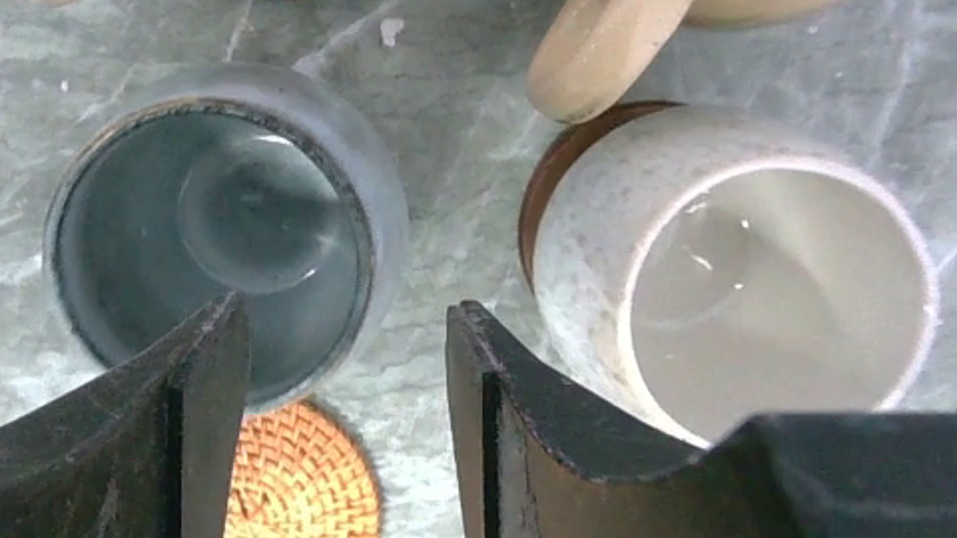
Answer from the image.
In the direction the gripper is pointing, how far off is the woven coaster near (304, 513)?
0.7 inches

Does the woven coaster near (304, 513) lie on the left-hand or right-hand side of the gripper?
left

